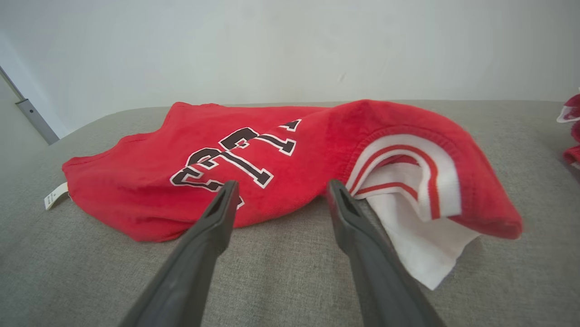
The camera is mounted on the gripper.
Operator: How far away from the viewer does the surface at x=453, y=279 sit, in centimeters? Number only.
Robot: 13
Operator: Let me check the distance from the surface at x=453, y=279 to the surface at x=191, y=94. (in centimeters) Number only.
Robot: 69
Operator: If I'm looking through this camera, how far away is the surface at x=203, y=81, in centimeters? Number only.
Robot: 62
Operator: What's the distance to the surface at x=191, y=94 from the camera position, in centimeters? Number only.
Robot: 64
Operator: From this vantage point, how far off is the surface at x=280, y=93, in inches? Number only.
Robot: 23
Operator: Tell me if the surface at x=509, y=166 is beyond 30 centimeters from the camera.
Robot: No
